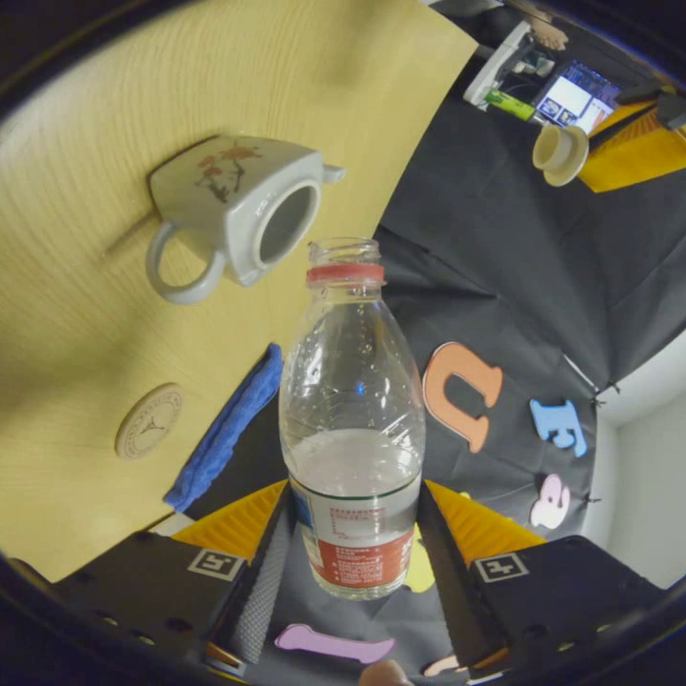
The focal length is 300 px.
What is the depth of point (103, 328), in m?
0.11
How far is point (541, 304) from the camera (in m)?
1.02
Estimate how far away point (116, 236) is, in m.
0.09
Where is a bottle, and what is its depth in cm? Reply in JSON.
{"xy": [353, 425], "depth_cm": 9.7}
